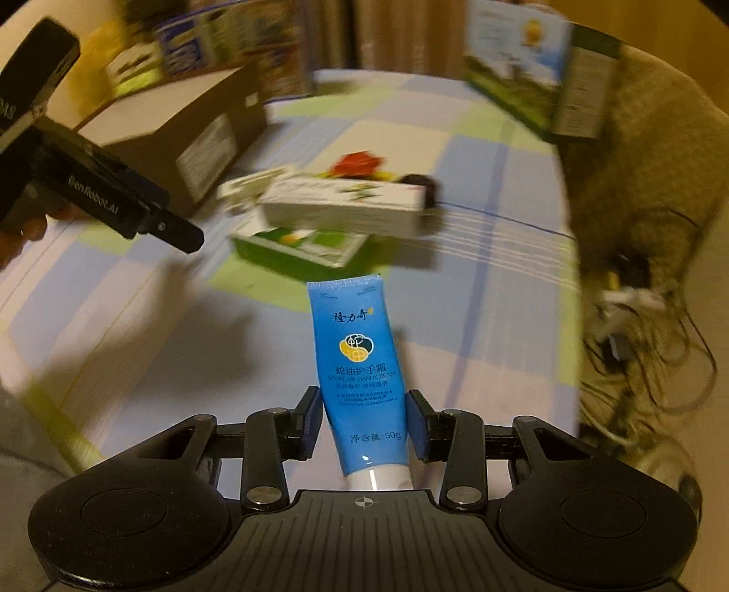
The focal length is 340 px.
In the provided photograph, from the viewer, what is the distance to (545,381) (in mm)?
212

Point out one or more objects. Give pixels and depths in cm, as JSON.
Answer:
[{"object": "brown box", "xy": [182, 132], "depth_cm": 28.6}, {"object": "tablecloth", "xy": [137, 342], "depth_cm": 24.6}, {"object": "desk", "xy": [479, 328], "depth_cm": 24.1}]

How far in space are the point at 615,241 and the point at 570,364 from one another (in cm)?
60.8

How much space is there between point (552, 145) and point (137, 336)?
0.576m

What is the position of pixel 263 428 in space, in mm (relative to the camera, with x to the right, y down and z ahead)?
(-26, 30, 84)

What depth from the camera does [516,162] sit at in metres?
0.376

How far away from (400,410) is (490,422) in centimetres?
9.6

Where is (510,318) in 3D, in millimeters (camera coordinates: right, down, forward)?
(112, 4, 245)

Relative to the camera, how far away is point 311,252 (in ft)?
0.823

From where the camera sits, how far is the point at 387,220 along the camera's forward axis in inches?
9.70

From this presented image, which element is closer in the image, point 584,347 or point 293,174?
point 293,174

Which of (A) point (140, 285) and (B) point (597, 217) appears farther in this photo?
(B) point (597, 217)

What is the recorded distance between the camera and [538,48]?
32.6 centimetres

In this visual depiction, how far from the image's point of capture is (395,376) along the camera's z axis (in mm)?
146

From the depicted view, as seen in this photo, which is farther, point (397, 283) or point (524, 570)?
point (397, 283)

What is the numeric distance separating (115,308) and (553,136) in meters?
0.598

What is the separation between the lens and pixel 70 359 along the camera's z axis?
23.7cm

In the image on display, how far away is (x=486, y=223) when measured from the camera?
309mm
